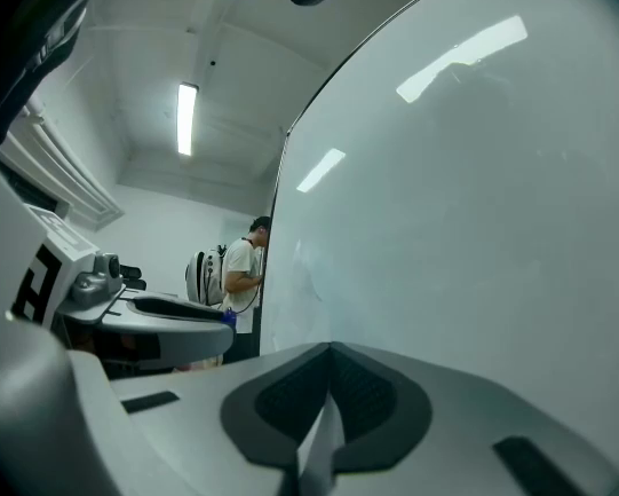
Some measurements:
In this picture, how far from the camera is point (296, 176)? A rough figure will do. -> 13 inches from the camera.
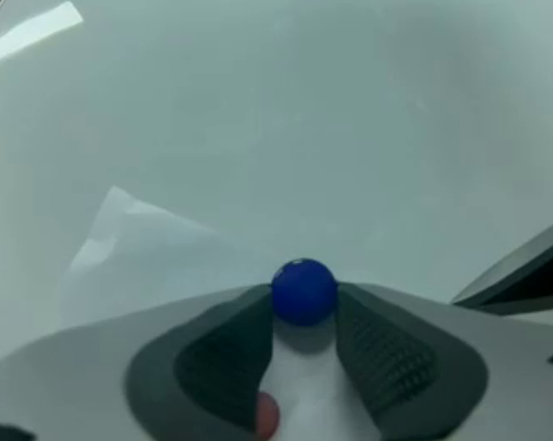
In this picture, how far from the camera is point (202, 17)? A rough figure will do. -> 5 inches from the camera.
